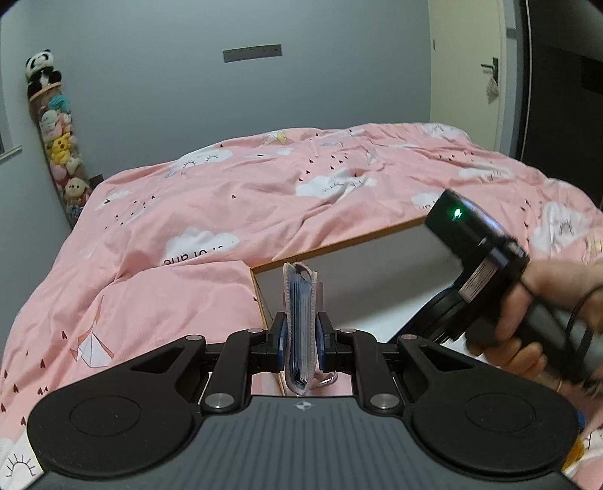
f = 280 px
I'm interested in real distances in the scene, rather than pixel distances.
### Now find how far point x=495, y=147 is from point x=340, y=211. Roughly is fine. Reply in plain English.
The direct distance between point x=340, y=211 and point x=495, y=147 works out to 2.11 m.

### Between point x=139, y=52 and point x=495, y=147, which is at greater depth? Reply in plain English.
Of point x=139, y=52 and point x=495, y=147, the one farther from the camera is point x=495, y=147.

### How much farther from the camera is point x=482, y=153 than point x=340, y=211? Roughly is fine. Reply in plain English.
Measured from the camera, point x=482, y=153 sits behind point x=340, y=211 by 0.28 m.

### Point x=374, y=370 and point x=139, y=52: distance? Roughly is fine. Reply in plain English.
The distance of point x=374, y=370 from point x=139, y=52 is about 2.19 m.

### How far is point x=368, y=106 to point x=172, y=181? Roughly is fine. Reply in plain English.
Point x=368, y=106 and point x=172, y=181 are 1.95 m apart.

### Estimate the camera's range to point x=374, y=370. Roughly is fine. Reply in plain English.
The range from the camera to point x=374, y=370 is 0.08 m.

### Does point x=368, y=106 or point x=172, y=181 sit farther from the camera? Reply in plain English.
Of point x=368, y=106 and point x=172, y=181, the one with the larger depth is point x=368, y=106.

